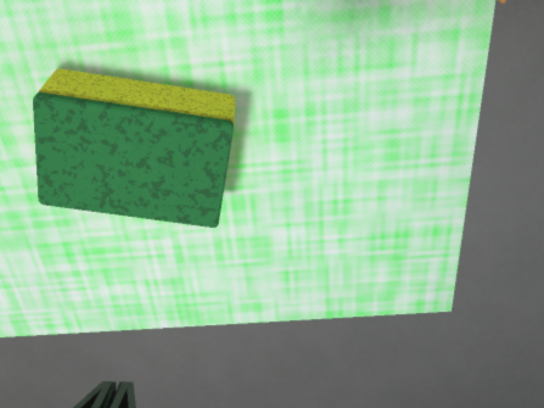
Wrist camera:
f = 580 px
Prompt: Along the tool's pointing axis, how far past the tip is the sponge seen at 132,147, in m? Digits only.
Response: 0.165

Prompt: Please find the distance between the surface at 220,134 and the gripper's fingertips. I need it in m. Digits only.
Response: 0.166

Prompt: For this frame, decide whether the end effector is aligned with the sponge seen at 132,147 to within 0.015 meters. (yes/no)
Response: No.

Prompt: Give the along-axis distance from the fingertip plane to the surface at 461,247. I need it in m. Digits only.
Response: 0.223

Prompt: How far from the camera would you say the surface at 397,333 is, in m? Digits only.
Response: 0.404

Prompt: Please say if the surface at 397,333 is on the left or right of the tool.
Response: right

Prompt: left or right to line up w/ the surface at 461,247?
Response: right

